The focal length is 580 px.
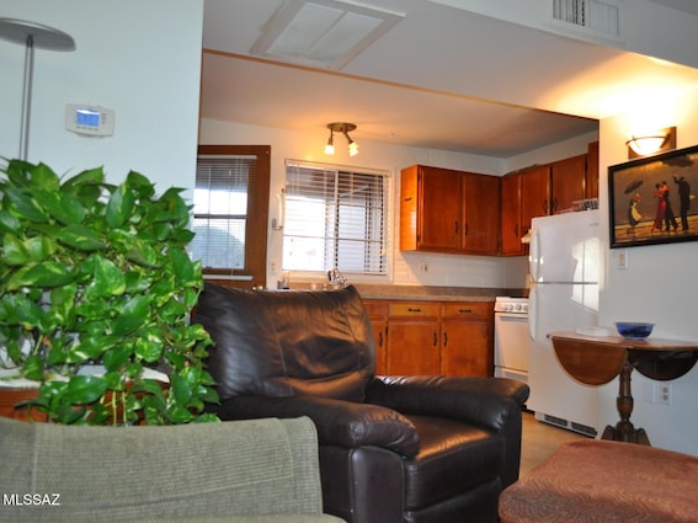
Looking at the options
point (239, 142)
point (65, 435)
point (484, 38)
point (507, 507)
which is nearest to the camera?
point (65, 435)

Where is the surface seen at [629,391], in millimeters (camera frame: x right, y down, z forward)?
(1524, 708, 3138)

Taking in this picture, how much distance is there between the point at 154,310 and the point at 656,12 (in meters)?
3.07

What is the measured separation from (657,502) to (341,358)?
1.31m

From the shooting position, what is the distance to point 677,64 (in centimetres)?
306

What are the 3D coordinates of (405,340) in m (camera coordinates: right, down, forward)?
(0.48, 0.67, 4.95)

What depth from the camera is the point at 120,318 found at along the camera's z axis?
3.93 feet

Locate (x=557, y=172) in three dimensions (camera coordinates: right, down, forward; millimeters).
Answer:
(1817, -774, 5049)

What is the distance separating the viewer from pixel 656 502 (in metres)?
1.42

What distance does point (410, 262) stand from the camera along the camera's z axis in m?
5.70

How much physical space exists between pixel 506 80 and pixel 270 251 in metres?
2.58

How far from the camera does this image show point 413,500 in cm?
181

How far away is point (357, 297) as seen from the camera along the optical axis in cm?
269

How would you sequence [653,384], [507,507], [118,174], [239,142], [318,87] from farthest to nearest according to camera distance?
1. [239,142]
2. [318,87]
3. [653,384]
4. [118,174]
5. [507,507]

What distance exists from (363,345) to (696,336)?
199 cm

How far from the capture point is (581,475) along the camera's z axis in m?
1.62

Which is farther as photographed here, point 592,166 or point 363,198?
point 363,198

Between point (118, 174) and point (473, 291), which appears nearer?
point (118, 174)

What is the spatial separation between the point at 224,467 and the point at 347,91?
3.67 meters

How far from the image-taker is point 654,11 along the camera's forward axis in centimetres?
306

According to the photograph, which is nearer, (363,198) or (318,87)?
(318,87)

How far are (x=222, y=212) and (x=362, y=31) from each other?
242 cm

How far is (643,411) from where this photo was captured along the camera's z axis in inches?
138
